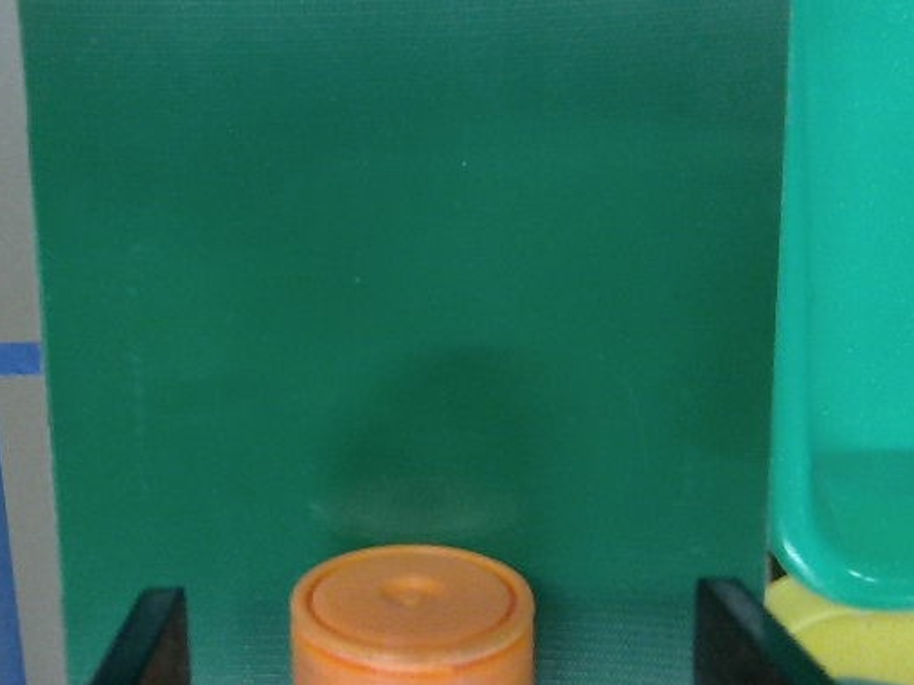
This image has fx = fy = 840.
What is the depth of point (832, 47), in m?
0.217
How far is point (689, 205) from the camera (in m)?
0.161
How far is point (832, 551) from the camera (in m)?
0.208
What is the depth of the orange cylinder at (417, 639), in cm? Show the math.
True span ≈ 4.3 cm
Edges: (292, 639), (531, 639)
Apparent span = 531 - 292 = 239 px
Distance = focal length × true span / apparent span = 840 × 4.3 / 239 = 15.1 cm
